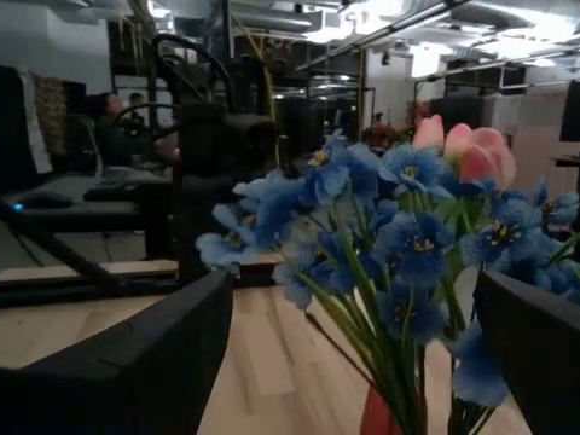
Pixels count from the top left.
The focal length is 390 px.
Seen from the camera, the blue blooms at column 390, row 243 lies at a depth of 17 cm.
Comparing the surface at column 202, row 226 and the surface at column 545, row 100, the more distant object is the surface at column 545, row 100.
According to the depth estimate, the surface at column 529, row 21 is 469 cm from the camera.
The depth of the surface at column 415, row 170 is 19 cm.
